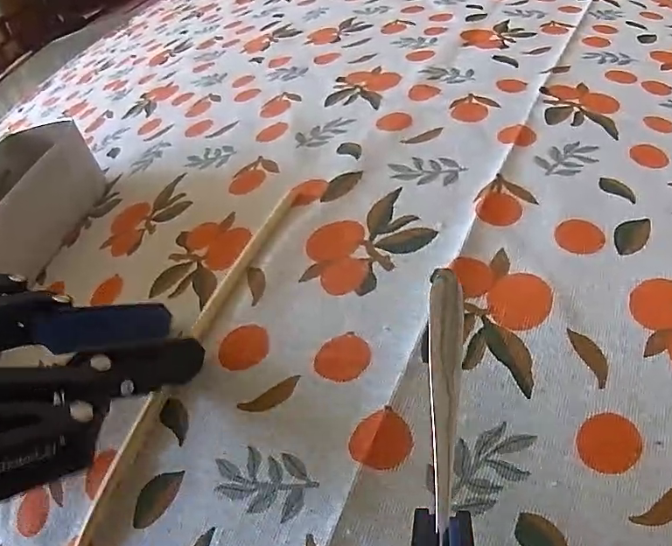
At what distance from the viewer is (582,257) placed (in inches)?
7.81

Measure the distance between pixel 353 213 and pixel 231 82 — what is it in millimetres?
228

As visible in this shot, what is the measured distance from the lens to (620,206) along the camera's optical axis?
0.704 ft

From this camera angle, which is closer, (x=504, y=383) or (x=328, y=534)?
(x=328, y=534)

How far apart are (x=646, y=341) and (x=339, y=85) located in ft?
0.872

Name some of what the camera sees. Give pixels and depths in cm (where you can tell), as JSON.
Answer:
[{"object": "tablecloth", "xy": [619, 244], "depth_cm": 19.9}, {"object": "metal spoon", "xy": [444, 367]}]

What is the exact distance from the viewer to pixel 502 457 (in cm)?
15.0

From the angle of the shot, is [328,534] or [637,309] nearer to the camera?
[328,534]

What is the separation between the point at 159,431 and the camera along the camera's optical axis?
19.2cm

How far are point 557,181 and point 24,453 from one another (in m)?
0.233

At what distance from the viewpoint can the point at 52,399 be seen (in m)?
0.139

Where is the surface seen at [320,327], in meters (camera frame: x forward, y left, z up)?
(0.206, 0.006, -0.021)

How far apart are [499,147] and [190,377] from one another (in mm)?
182

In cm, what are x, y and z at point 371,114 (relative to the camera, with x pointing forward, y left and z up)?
(31.3, -1.8, 9.5)

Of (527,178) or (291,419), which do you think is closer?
(291,419)

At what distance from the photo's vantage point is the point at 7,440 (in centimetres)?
11.5

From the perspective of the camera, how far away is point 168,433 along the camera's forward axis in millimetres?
191

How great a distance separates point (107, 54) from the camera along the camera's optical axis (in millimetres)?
652
